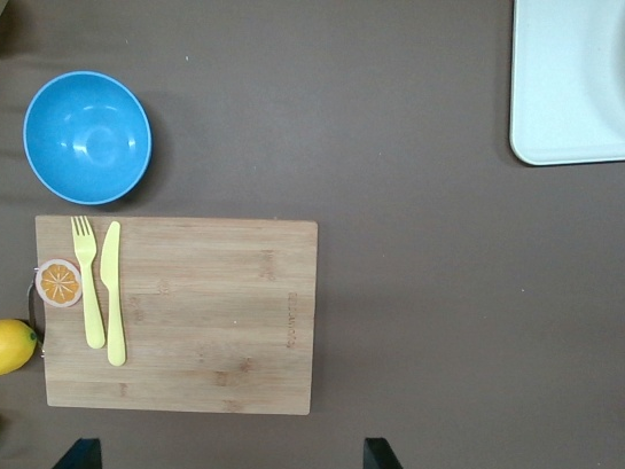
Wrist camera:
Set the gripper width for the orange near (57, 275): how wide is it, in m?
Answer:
0.053 m
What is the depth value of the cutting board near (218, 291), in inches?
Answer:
20.6 in
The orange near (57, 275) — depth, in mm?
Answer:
522 mm
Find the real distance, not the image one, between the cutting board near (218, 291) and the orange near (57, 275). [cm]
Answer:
19.1 cm
